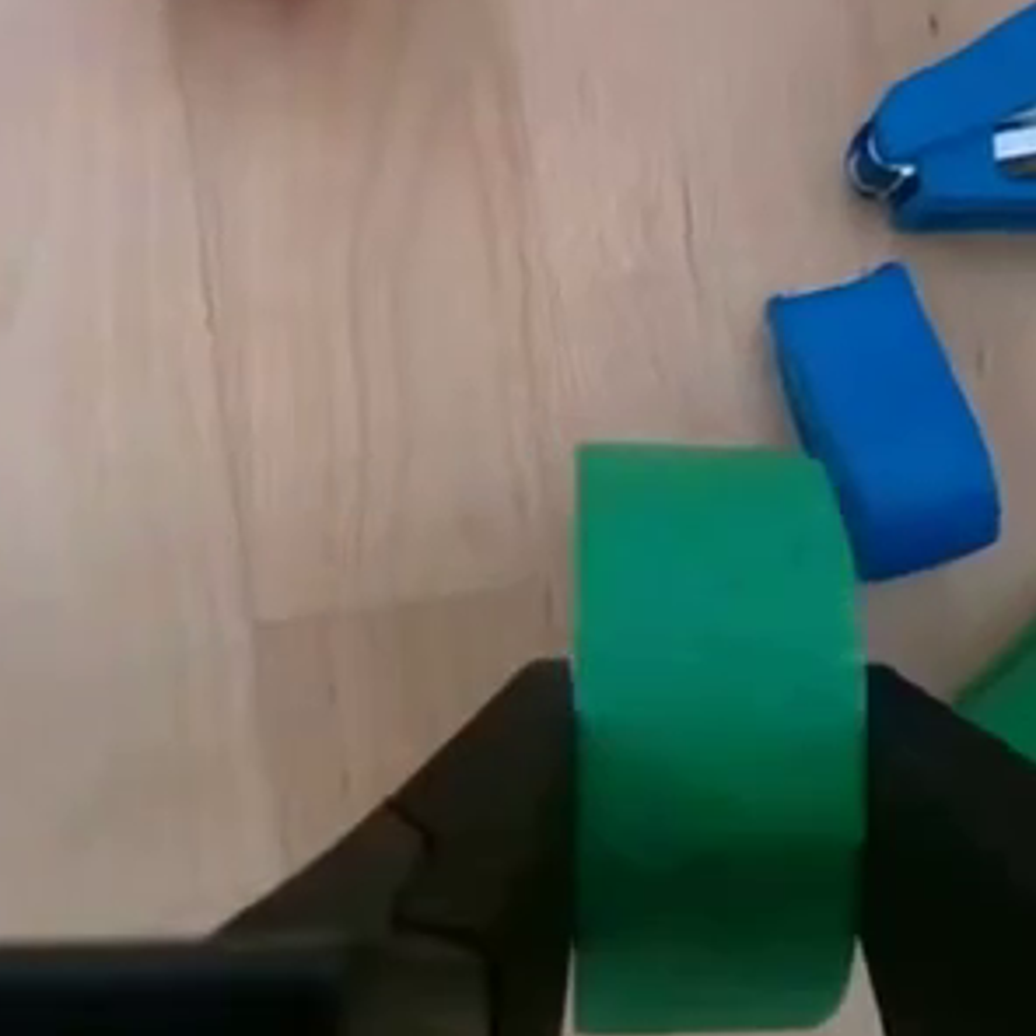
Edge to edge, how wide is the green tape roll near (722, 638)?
About 2.3 cm.
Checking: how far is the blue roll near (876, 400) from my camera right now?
About 13.6 cm.
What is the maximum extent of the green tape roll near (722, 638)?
About 5.3 cm.
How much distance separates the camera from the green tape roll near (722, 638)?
About 9.4 cm.
